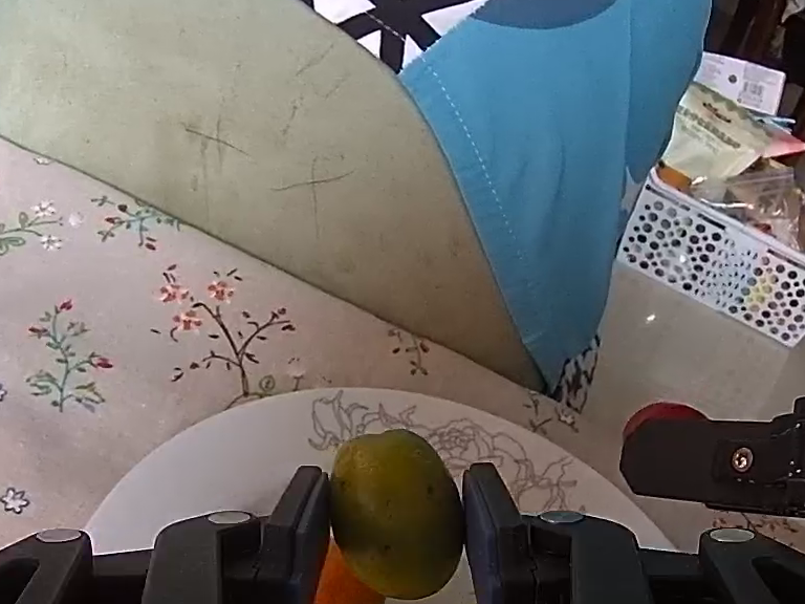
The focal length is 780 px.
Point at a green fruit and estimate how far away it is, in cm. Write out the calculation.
Pixel: (398, 520)
Edge pixels: (381, 433), (412, 599)
Span in pixels = √((412 − 381)² + (599 − 433)²) = 169 px
Actual span ≈ 3.3 cm
Depth = focal length × actual span ÷ span in pixels = 780 × 3.3 ÷ 169 = 15.2 cm
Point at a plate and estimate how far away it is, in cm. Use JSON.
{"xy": [235, 458], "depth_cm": 23.8}
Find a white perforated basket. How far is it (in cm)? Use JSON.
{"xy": [677, 240], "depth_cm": 114.4}
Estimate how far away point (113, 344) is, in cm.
27.3
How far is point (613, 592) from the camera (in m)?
0.09
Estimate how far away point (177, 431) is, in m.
0.25
